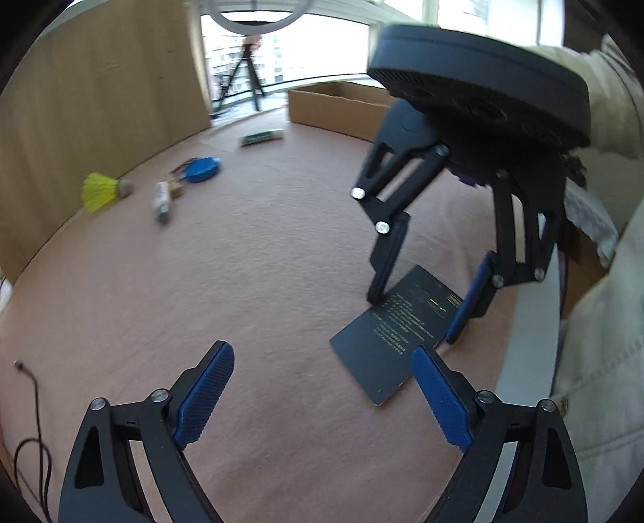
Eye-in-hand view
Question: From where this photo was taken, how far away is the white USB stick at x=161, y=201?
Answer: 0.216 meters

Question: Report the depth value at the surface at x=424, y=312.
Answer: 0.156 meters

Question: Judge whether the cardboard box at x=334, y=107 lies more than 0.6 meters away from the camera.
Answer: no

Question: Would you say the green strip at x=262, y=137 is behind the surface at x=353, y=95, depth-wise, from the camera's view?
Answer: no

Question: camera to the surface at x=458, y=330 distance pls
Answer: 0.130 meters

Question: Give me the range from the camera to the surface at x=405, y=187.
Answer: 0.137 meters

